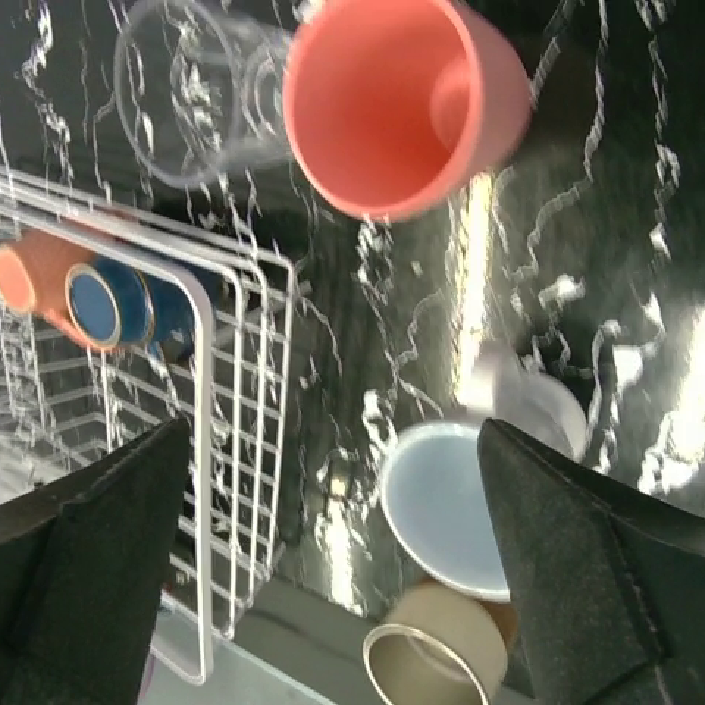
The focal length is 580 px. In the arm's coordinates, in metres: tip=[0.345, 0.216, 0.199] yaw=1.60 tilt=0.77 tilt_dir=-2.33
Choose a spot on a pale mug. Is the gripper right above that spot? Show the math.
Pale mug: at (464, 500)
Where the gripper would land: (543, 289)
Error right in the picture ≈ -0.013 m
Error up in the picture ≈ -0.102 m
Picture right, in the arm's axes = (cos(yaw), sin(yaw)) = (cos(1.60), sin(1.60)) = (-0.029, 1.000)
Picture up, in the arm's axes = (-sin(yaw), cos(yaw)) = (-1.000, -0.029)
Move = error right × picture right + error up × picture up = -0.013 × (-0.029, 1.000) + (-0.102) × (-1.000, -0.029) = (0.102, -0.010) m
Goal = tip + move = (0.345, 0.216) + (0.102, -0.010) = (0.447, 0.206) m
Length of the move = √(0.102² + (-0.010)²) = 0.102 m
Lined up (within 0.02 m)? 0.102 ≥ 0.02, so no
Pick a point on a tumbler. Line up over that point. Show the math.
Tumbler: at (398, 105)
Where the gripper would land: (543, 289)
Error right in the picture ≈ -0.064 m
Error up in the picture ≈ 0.087 m
Picture right, in the arm's axes = (cos(yaw), sin(yaw)) = (cos(1.60), sin(1.60)) = (-0.029, 1.000)
Picture up, in the arm's axes = (-sin(yaw), cos(yaw)) = (-1.000, -0.029)
Move = error right × picture right + error up × picture up = -0.064 × (-0.029, 1.000) + 0.087 × (-1.000, -0.029) = (-0.085, -0.067) m
Goal = tip + move = (0.345, 0.216) + (-0.085, -0.067) = (0.260, 0.149) m
Length of the move = √((-0.085)² + (-0.067)²) = 0.108 m
Lined up before moving (within 0.02 m)? 0.108 ≥ 0.02, so no
